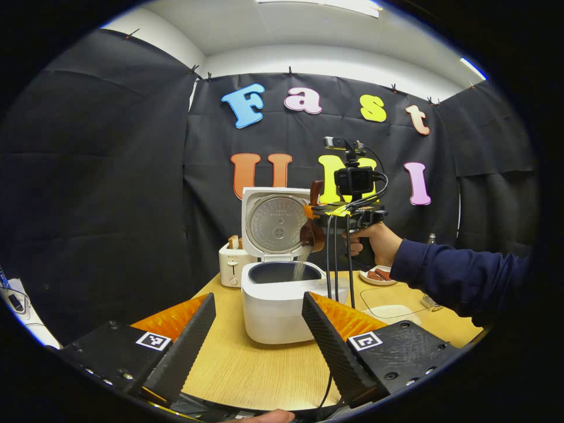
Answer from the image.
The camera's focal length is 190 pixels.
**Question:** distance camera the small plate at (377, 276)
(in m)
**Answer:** It's about 0.694 meters away.

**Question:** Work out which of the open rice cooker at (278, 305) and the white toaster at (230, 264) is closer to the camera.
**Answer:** The open rice cooker, it seems.

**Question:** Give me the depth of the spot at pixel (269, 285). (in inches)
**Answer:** Close to 12.7 inches.

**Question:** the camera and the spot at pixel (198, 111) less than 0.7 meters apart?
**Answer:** No

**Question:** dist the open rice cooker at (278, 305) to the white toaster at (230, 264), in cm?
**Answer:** 35.3 centimeters or so.

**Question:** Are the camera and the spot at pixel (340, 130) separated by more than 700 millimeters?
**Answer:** Yes

